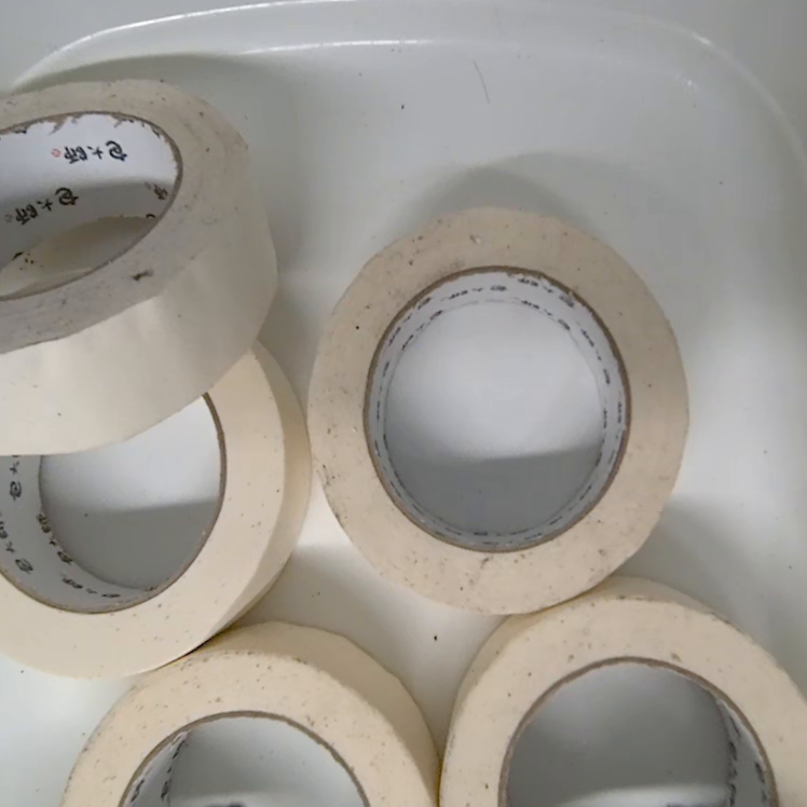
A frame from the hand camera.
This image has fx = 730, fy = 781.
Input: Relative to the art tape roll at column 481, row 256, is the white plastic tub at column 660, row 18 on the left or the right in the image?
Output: right
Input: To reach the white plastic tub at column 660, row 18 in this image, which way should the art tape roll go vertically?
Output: up
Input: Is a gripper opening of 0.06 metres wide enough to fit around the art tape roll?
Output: no
